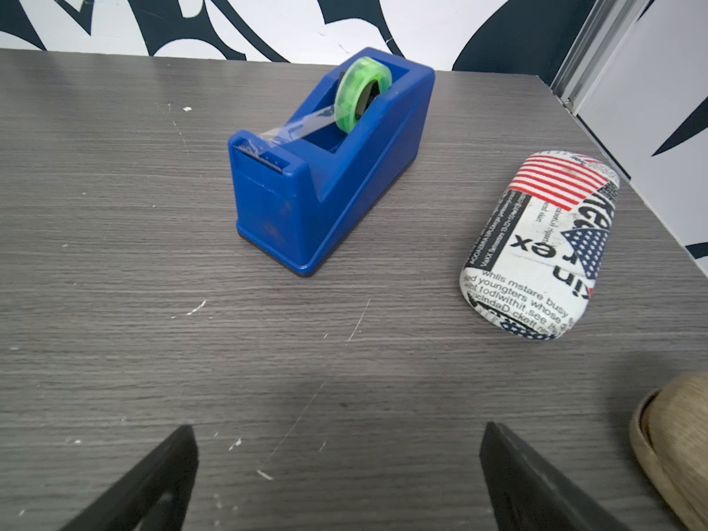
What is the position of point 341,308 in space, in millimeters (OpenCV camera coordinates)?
(-8, 23, 172)

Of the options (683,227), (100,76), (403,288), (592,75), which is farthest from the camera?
(592,75)

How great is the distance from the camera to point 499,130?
0.313 m

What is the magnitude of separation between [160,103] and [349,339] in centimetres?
30.5

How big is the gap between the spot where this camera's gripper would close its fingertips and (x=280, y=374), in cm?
6.5

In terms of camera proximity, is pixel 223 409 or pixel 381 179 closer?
pixel 223 409

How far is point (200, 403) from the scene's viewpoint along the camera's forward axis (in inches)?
5.45

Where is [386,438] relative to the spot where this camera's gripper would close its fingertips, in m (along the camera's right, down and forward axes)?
(0.016, 0.022, 0.040)

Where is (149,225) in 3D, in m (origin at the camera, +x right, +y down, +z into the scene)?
(-0.139, -0.026, 0.200)

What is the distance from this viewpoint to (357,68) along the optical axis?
0.183 meters

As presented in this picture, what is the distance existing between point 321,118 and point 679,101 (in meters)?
0.377

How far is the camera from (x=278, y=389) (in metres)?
0.145

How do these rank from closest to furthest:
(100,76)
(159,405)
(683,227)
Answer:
(159,405) → (683,227) → (100,76)

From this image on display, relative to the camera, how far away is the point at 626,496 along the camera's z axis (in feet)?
0.424

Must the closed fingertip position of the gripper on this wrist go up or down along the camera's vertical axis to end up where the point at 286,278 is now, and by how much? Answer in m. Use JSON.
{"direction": "up", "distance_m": 0.044}

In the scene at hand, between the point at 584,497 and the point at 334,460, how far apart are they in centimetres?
9.3

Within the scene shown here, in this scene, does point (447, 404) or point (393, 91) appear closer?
point (447, 404)

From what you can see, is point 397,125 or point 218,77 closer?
point 397,125

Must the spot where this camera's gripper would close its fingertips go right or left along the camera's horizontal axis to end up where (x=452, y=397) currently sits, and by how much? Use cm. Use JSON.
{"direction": "right", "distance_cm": 5.0}

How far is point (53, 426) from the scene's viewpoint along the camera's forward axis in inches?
5.10

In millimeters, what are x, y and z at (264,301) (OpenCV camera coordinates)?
(-52, 19, 172)

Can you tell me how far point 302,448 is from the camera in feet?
0.430

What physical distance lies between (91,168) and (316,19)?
29.9cm

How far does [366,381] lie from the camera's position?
15.0 cm

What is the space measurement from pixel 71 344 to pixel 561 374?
25.6 cm

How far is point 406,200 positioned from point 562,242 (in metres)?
0.104

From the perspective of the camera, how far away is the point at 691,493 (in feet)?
0.386
